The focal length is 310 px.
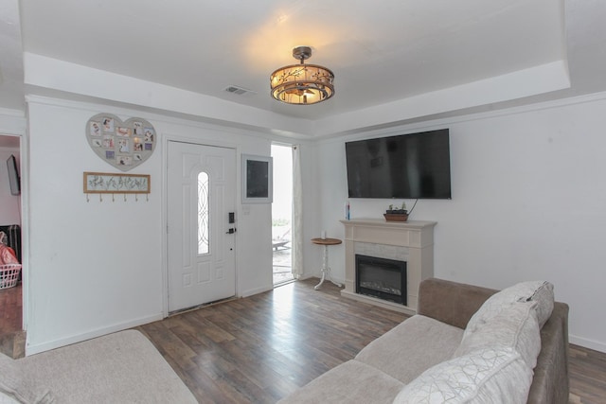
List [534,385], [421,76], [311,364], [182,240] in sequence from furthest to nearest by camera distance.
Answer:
[182,240], [421,76], [311,364], [534,385]

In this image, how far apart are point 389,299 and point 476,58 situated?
2858 millimetres

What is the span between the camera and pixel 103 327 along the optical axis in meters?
3.22

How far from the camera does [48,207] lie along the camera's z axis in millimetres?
2914

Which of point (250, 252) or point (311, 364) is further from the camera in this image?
point (250, 252)

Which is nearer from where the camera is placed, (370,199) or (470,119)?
(470,119)

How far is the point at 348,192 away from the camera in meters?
4.77

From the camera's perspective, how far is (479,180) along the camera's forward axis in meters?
3.62

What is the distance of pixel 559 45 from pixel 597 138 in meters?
1.02

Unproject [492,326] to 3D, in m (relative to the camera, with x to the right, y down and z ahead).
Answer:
(0.78, 0.51, 1.28)

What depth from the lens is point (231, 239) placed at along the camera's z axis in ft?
14.1

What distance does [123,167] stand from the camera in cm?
332

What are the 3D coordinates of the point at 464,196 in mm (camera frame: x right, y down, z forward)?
(1934, -68, 3734)

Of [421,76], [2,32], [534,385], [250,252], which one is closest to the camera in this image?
[534,385]

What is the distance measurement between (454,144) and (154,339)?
3.97 meters

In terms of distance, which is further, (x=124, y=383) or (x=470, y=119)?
(x=470, y=119)

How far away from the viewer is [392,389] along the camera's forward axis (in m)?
1.54

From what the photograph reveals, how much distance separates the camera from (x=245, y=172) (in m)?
4.41

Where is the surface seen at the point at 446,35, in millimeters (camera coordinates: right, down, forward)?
(1072, -1245, 2328)

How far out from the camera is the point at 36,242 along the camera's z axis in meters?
2.85

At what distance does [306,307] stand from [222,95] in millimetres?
2800

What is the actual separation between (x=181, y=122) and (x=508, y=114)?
3.71 metres

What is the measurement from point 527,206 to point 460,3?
2.32m
